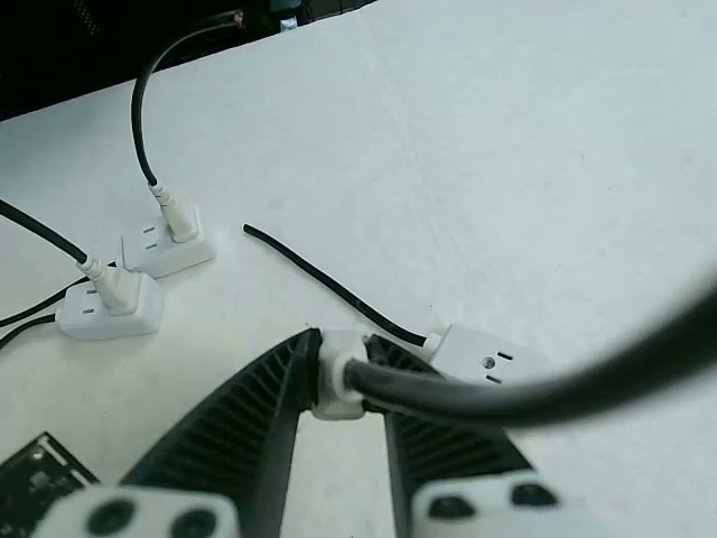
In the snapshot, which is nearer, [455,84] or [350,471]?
[350,471]

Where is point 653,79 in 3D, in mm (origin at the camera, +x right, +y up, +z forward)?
(170, 114, 304)

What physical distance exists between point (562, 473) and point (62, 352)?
0.859 feet

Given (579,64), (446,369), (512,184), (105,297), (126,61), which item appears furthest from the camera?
(126,61)

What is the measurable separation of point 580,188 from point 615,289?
0.202 feet

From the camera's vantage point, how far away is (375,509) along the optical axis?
218 mm

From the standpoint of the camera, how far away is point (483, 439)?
0.294 feet

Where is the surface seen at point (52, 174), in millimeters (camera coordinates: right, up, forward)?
(-217, 65, 345)

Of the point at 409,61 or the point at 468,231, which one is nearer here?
the point at 468,231

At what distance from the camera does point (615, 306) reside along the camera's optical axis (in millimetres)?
244

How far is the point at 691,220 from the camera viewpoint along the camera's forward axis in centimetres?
25.8

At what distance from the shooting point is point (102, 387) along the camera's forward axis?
26.5 centimetres

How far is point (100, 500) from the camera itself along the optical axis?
0.07 metres

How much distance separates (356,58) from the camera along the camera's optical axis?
0.35m

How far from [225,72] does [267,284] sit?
7.09 inches

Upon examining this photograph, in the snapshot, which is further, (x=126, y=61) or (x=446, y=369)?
(x=126, y=61)

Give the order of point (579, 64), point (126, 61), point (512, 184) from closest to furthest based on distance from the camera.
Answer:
point (512, 184)
point (579, 64)
point (126, 61)

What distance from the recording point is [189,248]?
10.95 inches

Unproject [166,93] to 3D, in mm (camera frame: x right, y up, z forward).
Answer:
(-147, 127, 365)

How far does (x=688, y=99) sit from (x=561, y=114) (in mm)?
71

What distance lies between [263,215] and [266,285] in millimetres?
47

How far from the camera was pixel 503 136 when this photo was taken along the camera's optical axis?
0.989 feet

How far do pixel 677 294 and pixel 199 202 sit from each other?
0.27m
